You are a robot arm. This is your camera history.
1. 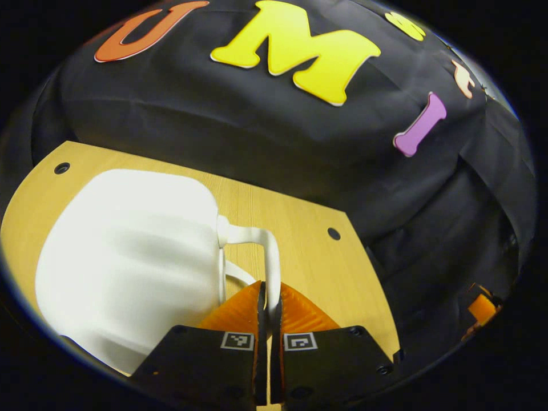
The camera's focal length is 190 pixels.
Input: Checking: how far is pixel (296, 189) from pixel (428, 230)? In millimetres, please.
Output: 622 millimeters
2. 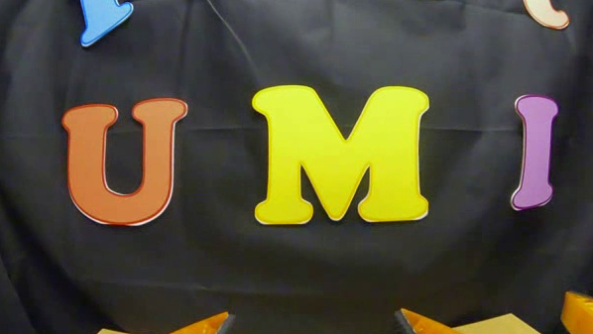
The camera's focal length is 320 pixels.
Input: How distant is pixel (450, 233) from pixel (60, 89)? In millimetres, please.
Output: 912 millimeters
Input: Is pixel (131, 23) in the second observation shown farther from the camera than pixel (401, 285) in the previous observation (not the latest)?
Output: no
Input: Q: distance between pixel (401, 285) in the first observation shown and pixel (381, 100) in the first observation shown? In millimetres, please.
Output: 961 millimeters
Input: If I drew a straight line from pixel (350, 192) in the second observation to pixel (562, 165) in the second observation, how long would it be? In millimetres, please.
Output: 524 millimeters
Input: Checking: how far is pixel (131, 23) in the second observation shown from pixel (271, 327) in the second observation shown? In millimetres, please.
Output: 774 millimeters
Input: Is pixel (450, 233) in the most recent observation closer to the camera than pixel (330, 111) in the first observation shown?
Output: no
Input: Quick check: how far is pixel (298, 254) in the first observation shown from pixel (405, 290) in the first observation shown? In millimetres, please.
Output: 780 millimeters
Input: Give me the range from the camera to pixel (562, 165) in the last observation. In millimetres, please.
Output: 539 millimeters
